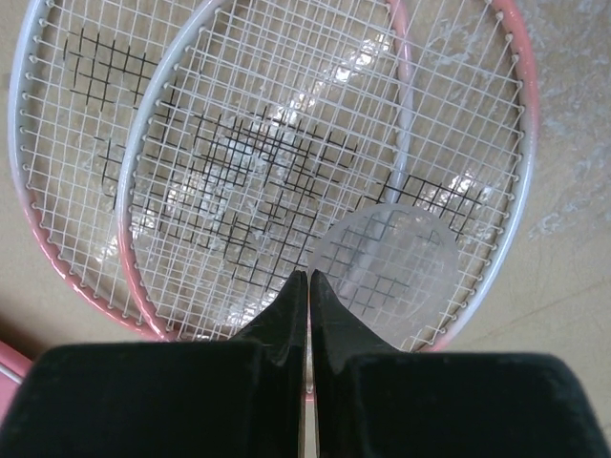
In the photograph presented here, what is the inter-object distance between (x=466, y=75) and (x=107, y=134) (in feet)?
0.587

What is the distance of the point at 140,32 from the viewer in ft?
0.577

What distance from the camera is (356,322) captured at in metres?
0.090

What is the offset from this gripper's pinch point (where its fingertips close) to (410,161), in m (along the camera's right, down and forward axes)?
(0.049, -0.054, 0.035)

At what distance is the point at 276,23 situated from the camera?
0.170m

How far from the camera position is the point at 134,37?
177 millimetres

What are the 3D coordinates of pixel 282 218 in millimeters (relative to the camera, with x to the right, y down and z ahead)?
(-16, -9, 196)

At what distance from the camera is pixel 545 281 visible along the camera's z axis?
0.202 metres

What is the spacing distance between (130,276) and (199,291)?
0.122 ft

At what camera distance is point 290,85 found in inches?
6.96

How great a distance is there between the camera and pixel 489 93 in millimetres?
173

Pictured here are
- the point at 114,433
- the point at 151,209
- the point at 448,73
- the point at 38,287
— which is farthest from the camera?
the point at 38,287

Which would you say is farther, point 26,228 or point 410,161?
point 26,228

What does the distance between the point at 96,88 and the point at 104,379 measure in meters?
0.197

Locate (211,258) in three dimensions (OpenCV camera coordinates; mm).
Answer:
(-56, 13, 206)

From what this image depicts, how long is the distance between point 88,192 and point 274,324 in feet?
0.544

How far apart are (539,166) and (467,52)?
0.067 metres

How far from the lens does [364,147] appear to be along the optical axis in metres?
0.184

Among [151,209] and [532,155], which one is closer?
[532,155]

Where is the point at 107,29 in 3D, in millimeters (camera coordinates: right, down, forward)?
(-98, -98, 177)

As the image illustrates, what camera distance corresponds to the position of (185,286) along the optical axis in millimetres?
213

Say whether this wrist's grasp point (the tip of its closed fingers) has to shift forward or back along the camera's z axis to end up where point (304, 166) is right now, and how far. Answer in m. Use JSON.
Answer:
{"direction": "forward", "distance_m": 0.038}

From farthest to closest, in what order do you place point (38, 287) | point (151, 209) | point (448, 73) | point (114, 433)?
1. point (38, 287)
2. point (151, 209)
3. point (448, 73)
4. point (114, 433)

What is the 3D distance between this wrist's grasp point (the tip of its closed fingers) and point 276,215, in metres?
0.057

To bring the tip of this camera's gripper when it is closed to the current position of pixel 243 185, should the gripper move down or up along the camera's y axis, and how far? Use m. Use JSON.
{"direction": "up", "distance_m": 0.043}

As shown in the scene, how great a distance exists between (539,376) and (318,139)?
0.536 ft
